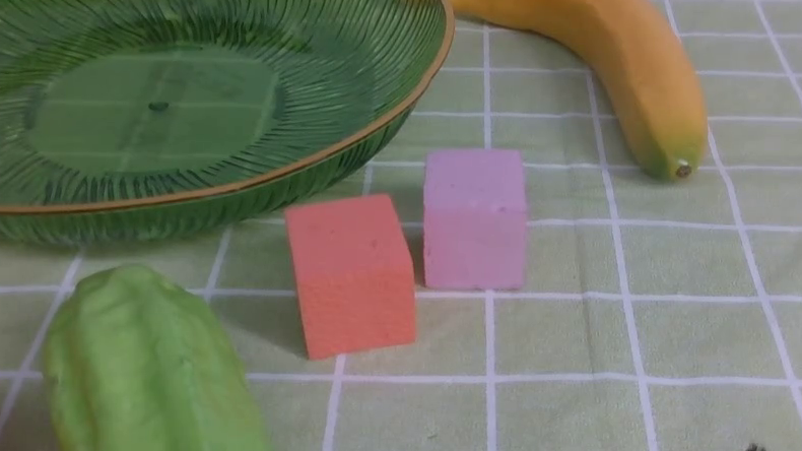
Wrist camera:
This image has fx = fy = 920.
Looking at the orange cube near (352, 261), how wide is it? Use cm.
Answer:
3.5
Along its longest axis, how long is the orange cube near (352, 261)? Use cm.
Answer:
4.9
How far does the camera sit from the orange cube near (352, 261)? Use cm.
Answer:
27.8
